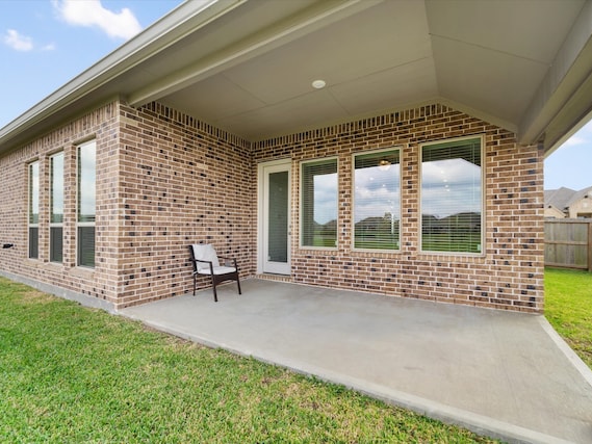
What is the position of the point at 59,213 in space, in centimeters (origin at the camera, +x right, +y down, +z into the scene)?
(-431, -15, 488)

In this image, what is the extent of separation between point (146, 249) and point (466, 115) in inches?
203

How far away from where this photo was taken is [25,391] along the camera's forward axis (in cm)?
193

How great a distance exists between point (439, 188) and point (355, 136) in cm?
170

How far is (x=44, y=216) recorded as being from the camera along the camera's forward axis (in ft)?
16.5

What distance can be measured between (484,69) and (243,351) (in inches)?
146

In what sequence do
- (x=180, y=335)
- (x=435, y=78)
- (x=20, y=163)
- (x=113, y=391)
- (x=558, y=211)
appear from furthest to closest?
(x=558, y=211), (x=20, y=163), (x=435, y=78), (x=180, y=335), (x=113, y=391)

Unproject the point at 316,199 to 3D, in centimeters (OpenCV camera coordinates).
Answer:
(41, -46, 549)

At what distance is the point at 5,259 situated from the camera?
6.33m

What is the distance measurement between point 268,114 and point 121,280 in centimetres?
344

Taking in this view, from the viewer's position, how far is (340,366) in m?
2.23

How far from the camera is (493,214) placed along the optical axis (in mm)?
3941

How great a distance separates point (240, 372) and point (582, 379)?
258 centimetres

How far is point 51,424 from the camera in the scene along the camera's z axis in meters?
1.60

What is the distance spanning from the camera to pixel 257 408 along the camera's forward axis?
176 cm

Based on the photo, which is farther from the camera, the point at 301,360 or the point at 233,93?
the point at 233,93

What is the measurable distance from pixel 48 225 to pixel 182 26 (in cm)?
479

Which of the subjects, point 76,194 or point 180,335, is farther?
point 76,194

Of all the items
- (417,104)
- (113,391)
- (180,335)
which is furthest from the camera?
(417,104)

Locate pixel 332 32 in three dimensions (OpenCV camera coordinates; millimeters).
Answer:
(354, -1858, 2676)

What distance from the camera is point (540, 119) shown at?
2.86 m

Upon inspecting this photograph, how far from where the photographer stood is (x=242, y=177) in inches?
234
